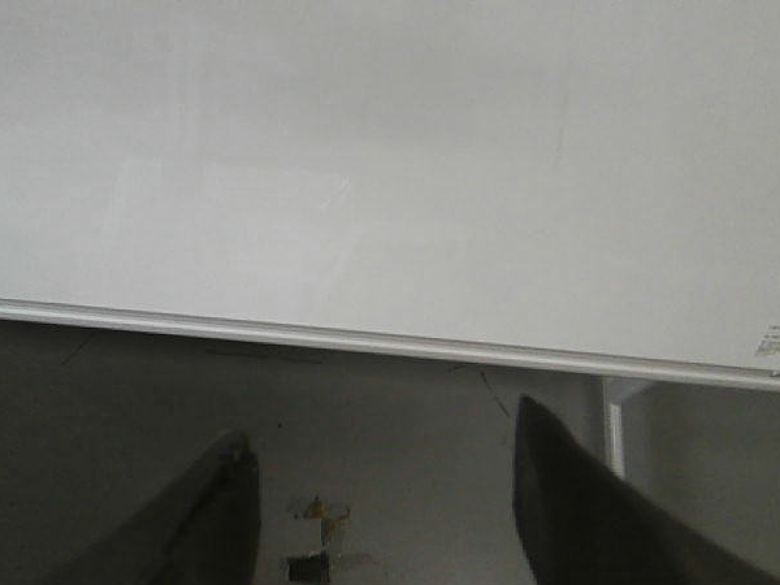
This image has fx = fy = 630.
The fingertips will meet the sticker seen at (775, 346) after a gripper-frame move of 24cm right, 9cm down and 25cm forward.
